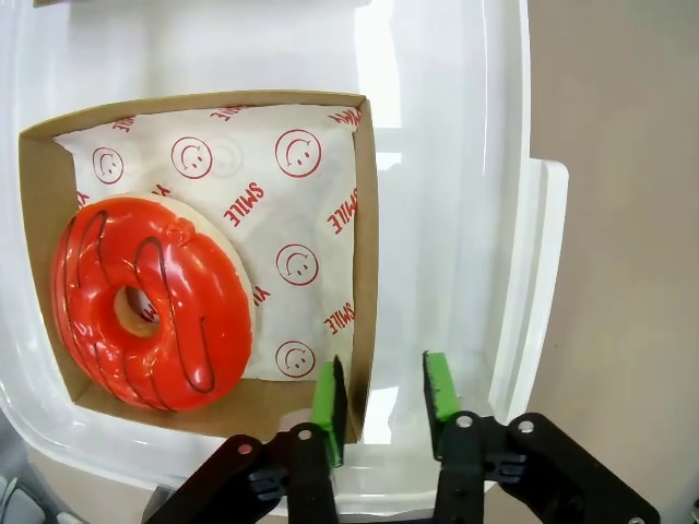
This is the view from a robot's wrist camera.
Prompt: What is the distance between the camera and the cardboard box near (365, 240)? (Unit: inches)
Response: 5.8 in from the camera.

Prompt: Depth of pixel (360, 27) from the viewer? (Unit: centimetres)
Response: I'd estimate 13.2 cm.

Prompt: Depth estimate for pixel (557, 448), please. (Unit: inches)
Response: Estimated at 3.4 in.

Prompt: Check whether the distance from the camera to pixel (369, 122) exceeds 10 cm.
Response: yes

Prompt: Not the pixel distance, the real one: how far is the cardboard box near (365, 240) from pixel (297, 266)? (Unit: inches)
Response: approx 1.3 in

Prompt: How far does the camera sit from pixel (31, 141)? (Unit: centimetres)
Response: About 11.9 cm from the camera.

